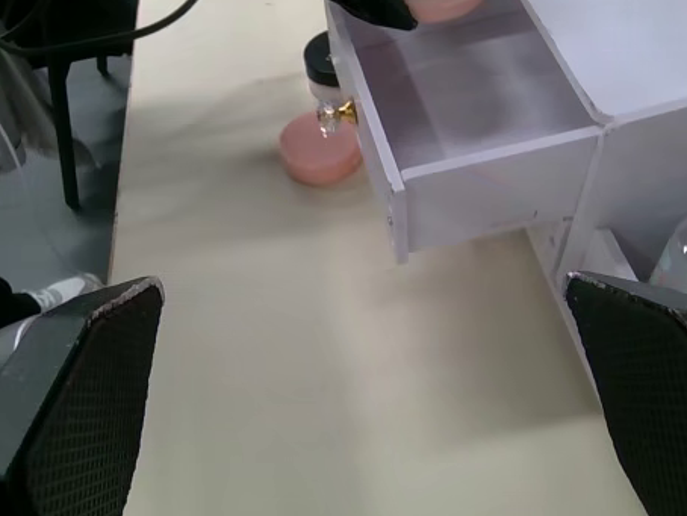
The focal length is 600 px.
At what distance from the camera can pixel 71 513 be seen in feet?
0.212

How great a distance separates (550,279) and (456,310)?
4.9cm

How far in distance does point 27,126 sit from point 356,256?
125.5 centimetres

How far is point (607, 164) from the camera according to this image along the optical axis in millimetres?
223

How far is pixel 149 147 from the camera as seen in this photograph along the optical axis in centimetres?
41.0

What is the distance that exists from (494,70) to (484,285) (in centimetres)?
11.0

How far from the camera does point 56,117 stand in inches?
50.60

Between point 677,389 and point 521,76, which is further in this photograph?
point 521,76

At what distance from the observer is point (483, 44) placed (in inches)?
12.34

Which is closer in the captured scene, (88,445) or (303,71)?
(88,445)

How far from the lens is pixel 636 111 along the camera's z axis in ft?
0.693

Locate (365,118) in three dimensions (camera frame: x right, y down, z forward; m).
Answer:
(0.009, -0.059, 0.250)

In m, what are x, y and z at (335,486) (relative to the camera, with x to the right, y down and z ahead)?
(-0.004, 0.101, 0.266)

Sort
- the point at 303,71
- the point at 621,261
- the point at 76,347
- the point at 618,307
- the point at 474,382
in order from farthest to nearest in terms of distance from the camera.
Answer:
the point at 303,71 > the point at 474,382 > the point at 621,261 > the point at 618,307 > the point at 76,347

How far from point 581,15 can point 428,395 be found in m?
0.181

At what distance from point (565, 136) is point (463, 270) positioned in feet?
0.386

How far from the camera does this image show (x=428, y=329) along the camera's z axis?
30.6cm

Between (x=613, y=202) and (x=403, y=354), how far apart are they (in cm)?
12.0

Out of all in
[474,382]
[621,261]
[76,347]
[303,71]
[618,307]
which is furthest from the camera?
[303,71]

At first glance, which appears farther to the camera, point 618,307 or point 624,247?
point 624,247

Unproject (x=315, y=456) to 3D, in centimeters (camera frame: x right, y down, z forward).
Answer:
(-1.3, 9.1, 27.5)

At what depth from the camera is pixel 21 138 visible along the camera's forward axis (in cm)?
132.4

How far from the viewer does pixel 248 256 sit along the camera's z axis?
34.5cm
